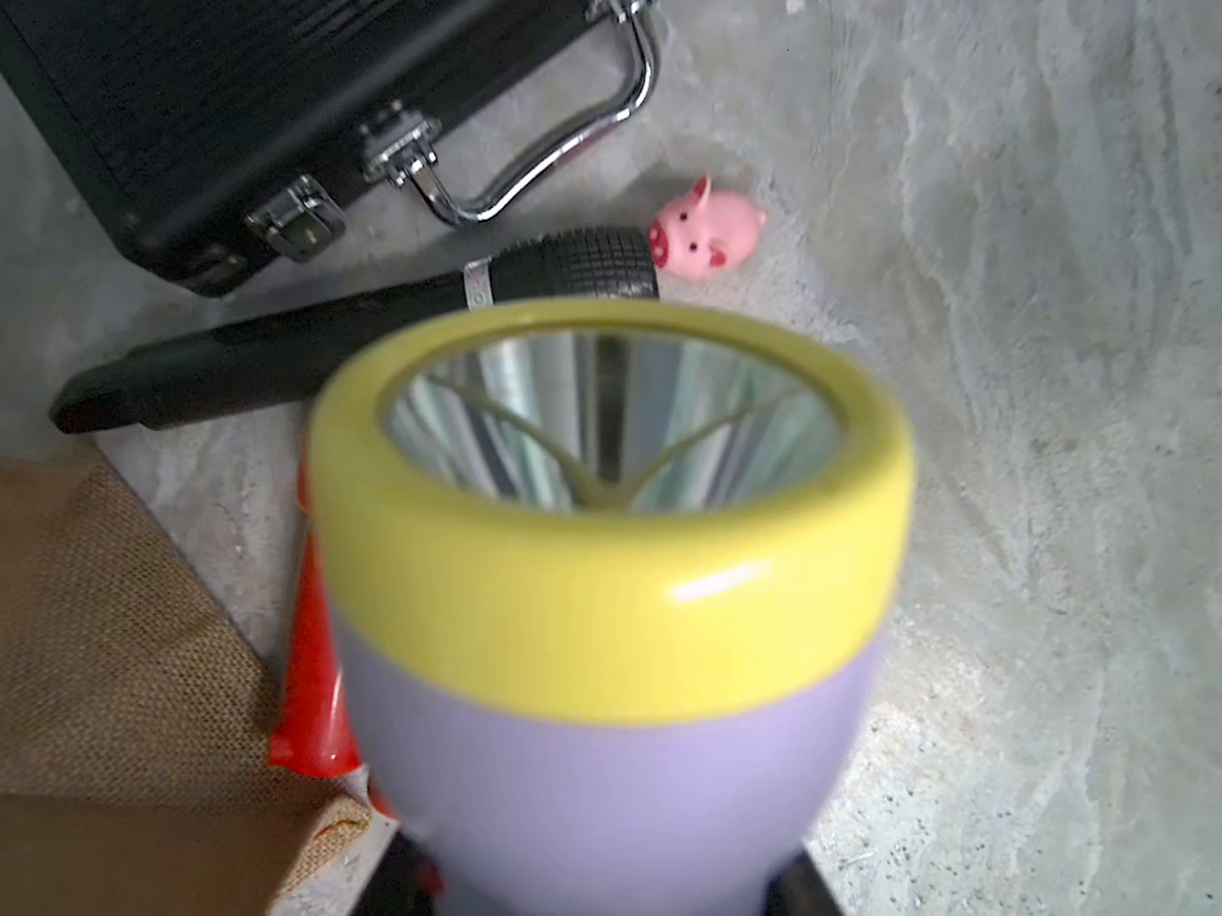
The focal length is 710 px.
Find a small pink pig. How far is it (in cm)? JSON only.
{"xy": [701, 232], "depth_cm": 26.5}
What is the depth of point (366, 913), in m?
0.07
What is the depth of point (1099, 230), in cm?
30.2
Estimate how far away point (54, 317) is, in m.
0.29
